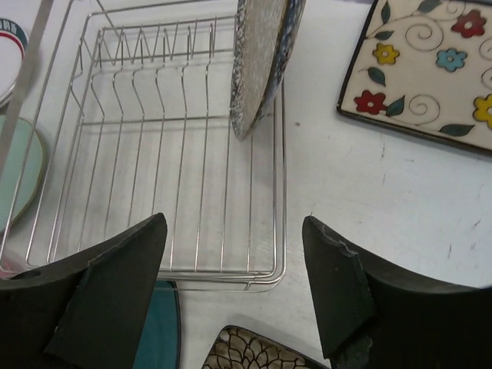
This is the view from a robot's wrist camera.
**Question:** State whether the rack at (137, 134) appears left or right of the gripper. Answer in a sentence.
**Answer:** The rack lies to the gripper's left.

**Question:** How far does the arm still need to advance before the fingertips are even with the rack? Answer in a sentence.
**Answer:** The gripper's remaining advance to be level with the rack is 0.251 meters.

**Question:** Tell me the sideways offset of the plate at (419, 77) relative to the end effector. Answer in a sentence.
**Answer:** Measured left/right from the fingertips, the plate at (419, 77) sits 0.228 meters right.

**Question:** How far away from the viewer does the plate at (419, 77) sit? Answer in a sentence.
**Answer:** Judging by eye, the plate at (419, 77) is 0.384 meters from the camera.

